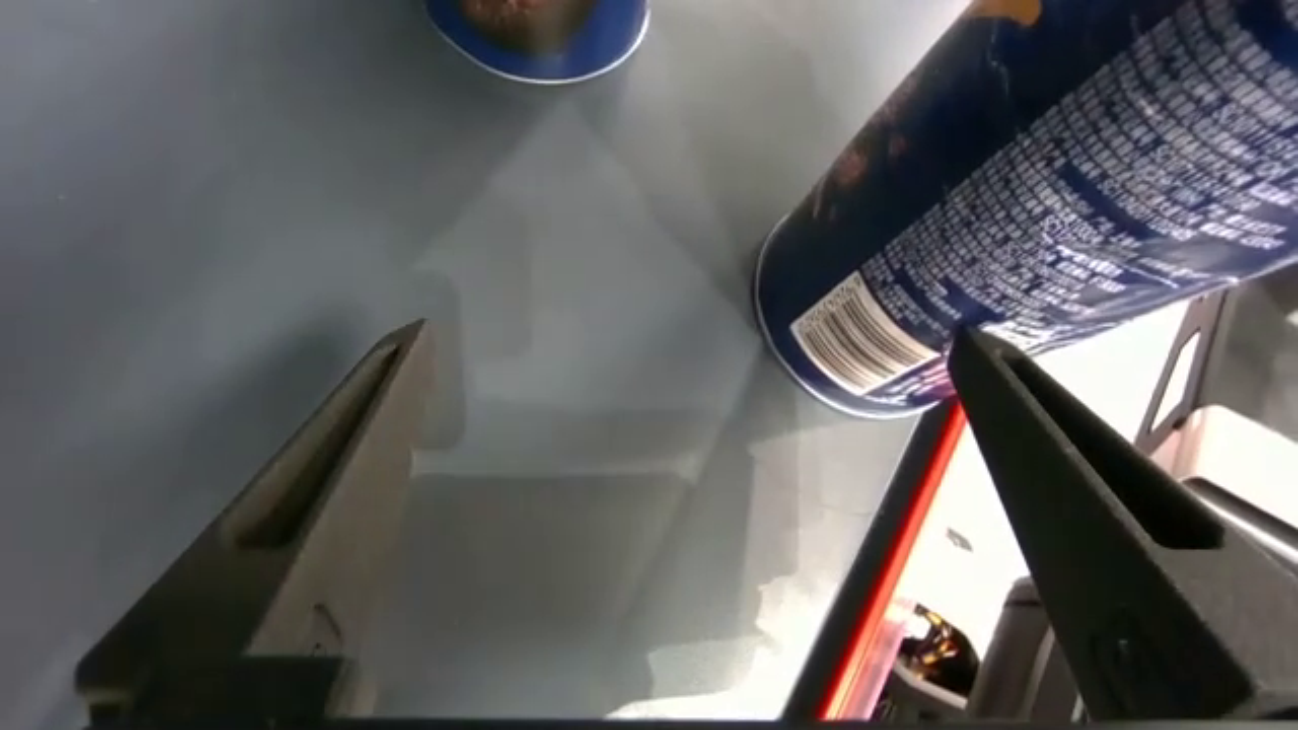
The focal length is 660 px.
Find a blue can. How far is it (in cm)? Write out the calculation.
Location: (542, 41)
Opposite edges: (449, 42), (639, 42)
Apparent size = 639 - 449 = 190 px
Real size ~ 5.4 cm
Distance from the camera = focal length * real size / apparent size = 660 * 5.4 / 190 = 18.8 cm
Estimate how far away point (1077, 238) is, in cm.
9.7
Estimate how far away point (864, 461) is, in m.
0.17
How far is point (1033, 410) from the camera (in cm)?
10.1
